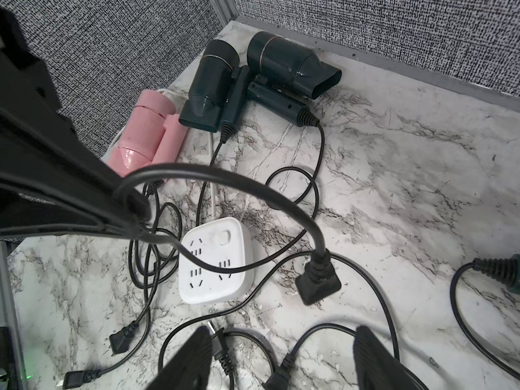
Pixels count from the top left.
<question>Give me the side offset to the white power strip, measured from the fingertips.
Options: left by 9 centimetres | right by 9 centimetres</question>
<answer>left by 9 centimetres</answer>
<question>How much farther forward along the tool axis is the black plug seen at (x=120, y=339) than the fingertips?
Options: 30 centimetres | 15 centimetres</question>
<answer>15 centimetres</answer>
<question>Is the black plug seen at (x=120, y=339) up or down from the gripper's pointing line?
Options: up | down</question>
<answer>down</answer>
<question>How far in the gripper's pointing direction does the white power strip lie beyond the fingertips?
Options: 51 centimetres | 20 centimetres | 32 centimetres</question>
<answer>20 centimetres</answer>
